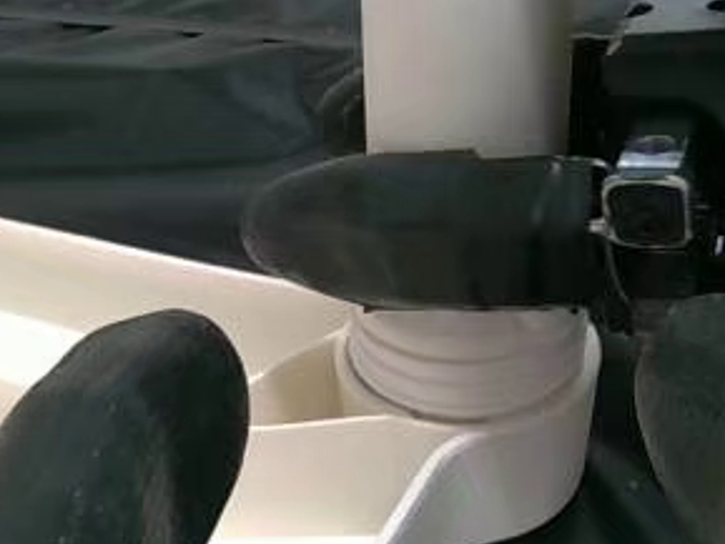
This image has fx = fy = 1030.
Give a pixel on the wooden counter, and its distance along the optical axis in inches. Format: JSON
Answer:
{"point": null, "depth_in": null}
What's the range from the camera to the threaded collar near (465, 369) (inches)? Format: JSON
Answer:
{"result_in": 7.3}
